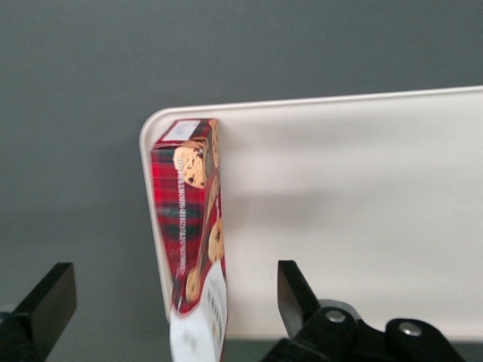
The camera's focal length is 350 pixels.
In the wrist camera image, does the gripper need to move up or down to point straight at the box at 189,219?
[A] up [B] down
A
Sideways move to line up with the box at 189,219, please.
0.008m to the right.
